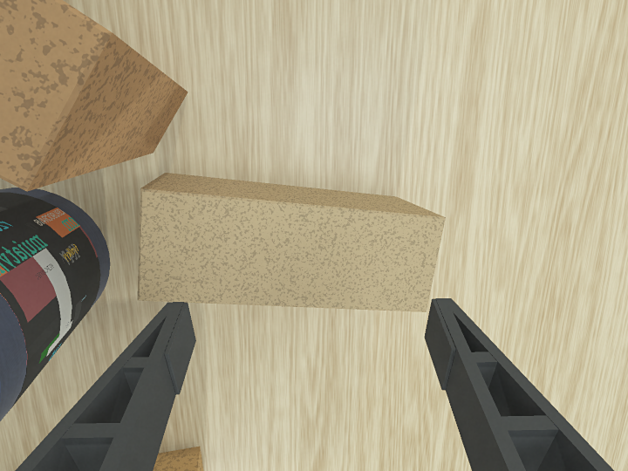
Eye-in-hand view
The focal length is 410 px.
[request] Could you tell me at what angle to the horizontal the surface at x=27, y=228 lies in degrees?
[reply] 90°
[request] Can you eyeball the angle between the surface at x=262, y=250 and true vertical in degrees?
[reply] 90°
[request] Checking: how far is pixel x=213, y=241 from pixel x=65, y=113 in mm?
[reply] 80 mm
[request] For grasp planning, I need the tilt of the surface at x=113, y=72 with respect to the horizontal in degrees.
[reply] 90°
